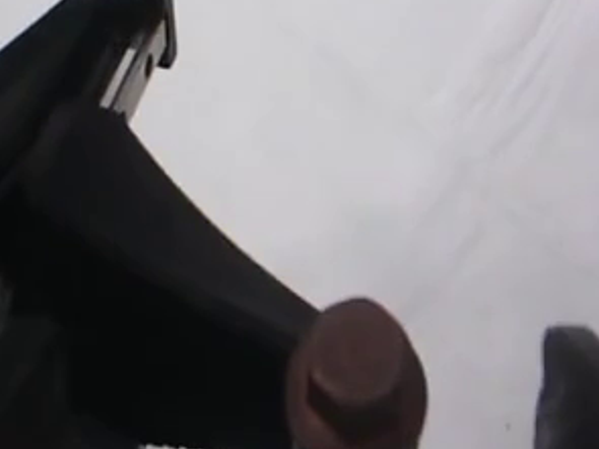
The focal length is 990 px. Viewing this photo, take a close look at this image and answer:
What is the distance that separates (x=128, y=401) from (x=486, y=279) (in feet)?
0.84

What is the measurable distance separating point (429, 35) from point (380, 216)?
0.08 m

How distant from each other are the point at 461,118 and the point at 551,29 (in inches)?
2.00

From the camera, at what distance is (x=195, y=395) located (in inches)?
5.61

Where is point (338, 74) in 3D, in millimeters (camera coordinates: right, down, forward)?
(17, -67, 452)

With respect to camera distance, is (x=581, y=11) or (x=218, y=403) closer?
(x=218, y=403)

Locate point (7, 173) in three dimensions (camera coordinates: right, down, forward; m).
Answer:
(-0.042, -0.007, 0.148)

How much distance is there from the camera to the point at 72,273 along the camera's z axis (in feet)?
0.48

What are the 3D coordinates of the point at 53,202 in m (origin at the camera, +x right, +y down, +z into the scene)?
(-0.035, -0.003, 0.145)

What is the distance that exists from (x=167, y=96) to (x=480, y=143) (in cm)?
17.0

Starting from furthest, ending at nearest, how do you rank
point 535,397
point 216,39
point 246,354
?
point 216,39 → point 535,397 → point 246,354

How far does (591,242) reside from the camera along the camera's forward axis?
370 mm

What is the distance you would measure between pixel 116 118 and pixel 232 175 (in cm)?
30.3

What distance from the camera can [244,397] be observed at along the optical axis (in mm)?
140

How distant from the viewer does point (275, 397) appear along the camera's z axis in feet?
0.45

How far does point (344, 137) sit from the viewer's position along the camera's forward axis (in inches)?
17.27

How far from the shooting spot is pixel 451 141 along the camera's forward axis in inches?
16.20

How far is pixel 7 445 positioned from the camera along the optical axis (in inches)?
4.02

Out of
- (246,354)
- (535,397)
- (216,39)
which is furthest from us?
(216,39)

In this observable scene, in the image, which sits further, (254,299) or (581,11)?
(581,11)

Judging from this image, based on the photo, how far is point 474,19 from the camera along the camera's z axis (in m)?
0.42

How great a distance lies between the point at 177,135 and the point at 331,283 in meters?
0.12

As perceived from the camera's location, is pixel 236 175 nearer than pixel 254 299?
No
